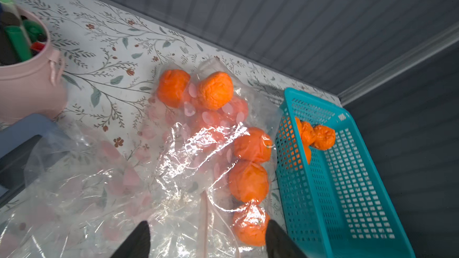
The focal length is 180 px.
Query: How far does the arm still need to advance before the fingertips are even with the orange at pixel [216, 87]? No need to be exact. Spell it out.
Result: twenty-three centimetres
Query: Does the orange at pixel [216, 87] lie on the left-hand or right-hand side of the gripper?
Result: right
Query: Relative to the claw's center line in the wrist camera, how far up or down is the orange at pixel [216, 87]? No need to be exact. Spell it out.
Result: up one centimetre
